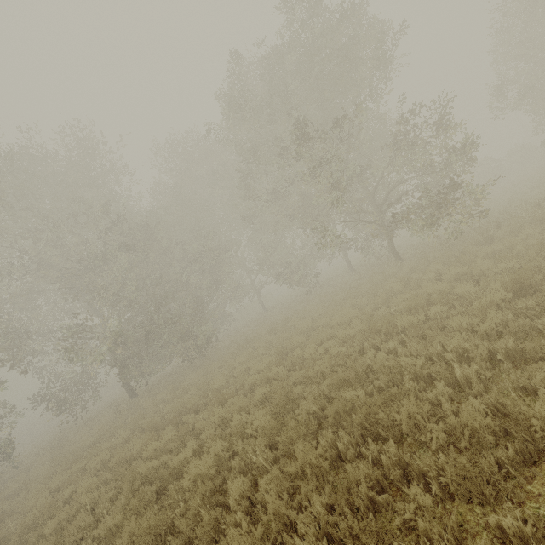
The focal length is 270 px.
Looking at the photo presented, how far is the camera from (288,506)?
12.0ft

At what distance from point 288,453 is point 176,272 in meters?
15.4

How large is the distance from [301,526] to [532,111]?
25211mm

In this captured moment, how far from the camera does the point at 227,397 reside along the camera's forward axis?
8789 millimetres

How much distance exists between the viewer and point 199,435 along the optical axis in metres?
8.27

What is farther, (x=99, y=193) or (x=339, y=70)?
(x=99, y=193)

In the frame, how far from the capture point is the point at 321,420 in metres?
5.46

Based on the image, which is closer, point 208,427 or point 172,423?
point 208,427

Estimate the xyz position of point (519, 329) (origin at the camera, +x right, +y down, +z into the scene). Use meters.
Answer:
(4.56, 1.04, 5.03)

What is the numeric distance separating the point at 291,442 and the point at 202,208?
20577 mm

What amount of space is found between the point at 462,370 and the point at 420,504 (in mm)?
2321

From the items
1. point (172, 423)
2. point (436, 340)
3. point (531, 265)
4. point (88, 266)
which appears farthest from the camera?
point (88, 266)

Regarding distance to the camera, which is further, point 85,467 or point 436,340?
point 85,467

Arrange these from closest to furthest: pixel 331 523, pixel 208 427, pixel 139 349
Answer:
pixel 331 523, pixel 208 427, pixel 139 349

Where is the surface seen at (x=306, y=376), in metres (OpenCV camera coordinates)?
(0.96, 2.91, 7.60)

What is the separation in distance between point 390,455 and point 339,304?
36.6 ft

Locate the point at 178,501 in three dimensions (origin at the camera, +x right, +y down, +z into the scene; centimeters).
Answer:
(-186, 453, 538)

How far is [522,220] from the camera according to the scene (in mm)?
10359

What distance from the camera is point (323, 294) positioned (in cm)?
1858

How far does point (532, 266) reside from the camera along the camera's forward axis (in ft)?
22.6

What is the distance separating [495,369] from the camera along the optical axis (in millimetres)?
4730

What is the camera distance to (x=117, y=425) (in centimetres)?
1285

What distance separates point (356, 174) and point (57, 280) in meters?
16.8
